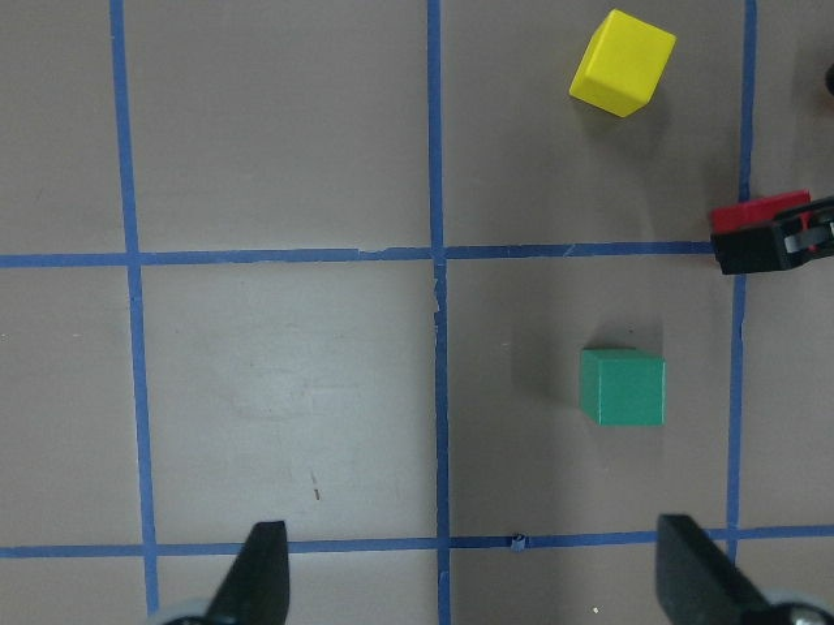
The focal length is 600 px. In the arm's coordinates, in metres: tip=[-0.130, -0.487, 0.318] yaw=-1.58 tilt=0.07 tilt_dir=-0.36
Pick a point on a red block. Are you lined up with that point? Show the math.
Red block: pixel (727, 218)
Where the gripper would land: (430, 366)
Gap right in the image ≈ 0.224 m
Gap up in the image ≈ 0.112 m
Image right, in the arm's axes = (cos(yaw), sin(yaw)) = (cos(-1.58), sin(-1.58)) = (-0.009, -1.000)
Image up, in the arm's axes = (-sin(yaw), cos(yaw)) = (1.000, -0.009)
Move = gap right × image right + gap up × image up = 0.224 × (-0.009, -1.000) + 0.112 × (1.000, -0.009) = (0.110, -0.225) m
Target = tip + move = (-0.130, -0.487) + (0.110, -0.225) = (-0.020, -0.712) m
Distance to move = √(0.110² + (-0.225)²) = 0.250 m
Lined up (within 0.02 m)? 0.250 ≥ 0.02, so no
